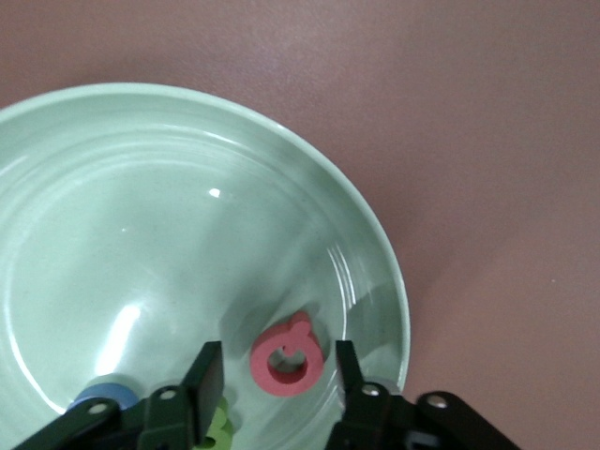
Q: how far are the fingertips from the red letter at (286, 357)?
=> approximately 0.4 centimetres
